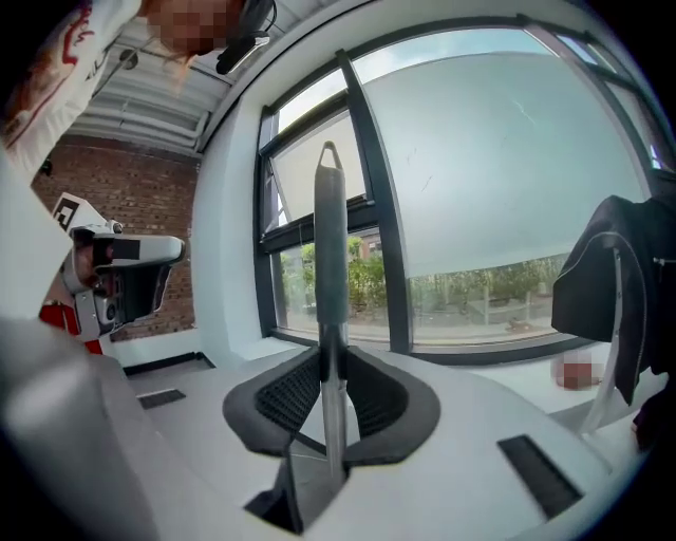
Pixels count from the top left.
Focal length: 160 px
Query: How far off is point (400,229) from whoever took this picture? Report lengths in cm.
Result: Its depth is about 62.0 centimetres.
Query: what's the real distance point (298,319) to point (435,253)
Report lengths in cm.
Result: Approximately 92.8 centimetres.
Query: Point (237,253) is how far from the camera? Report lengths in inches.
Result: Maybe 39.4 inches.
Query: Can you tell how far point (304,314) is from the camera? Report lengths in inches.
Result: About 40.7 inches from the camera.
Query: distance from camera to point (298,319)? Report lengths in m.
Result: Roughly 1.069 metres.
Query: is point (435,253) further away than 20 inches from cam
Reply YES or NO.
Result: YES
